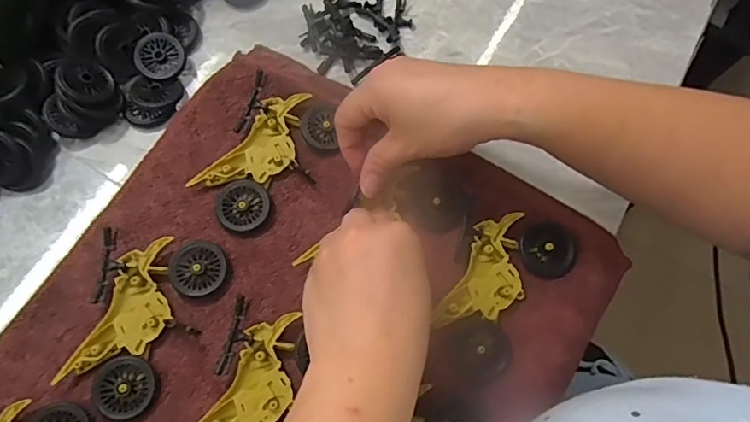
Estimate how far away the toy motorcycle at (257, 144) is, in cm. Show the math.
Opposite edges: (308, 92), (223, 227)
True size ~ 11.5 cm
Size in the image = sqrt((308 - 223)**2 + (227 - 92)**2) = 160 px
Focal length ~ 520 px
Distance from the camera = focal length * true size / size in the image = 520 * 11.5 / 160 = 37.4 cm
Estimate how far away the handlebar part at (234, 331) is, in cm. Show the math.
Opposite edges: (242, 294), (218, 375)
True size ~ 5.3 cm
Size in the image = sqrt((242 - 218)**2 + (375 - 294)**2) = 84 px
Distance from the camera = focal length * true size / size in the image = 520 * 5.3 / 84 = 32.8 cm
